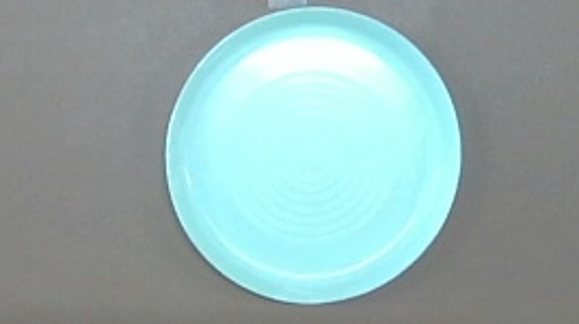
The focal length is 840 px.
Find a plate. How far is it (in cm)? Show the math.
Pixel: (314, 139)
Edge pixels: (313, 7), (313, 303)
Span in the image = 303 - 7 = 296 px
Actual span: about 18.6 cm
Depth = focal length * actual span / span in the image = 840 * 18.6 / 296 = 52.8 cm
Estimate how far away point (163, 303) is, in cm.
55.6
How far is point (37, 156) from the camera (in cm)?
54.2
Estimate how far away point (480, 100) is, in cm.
52.6
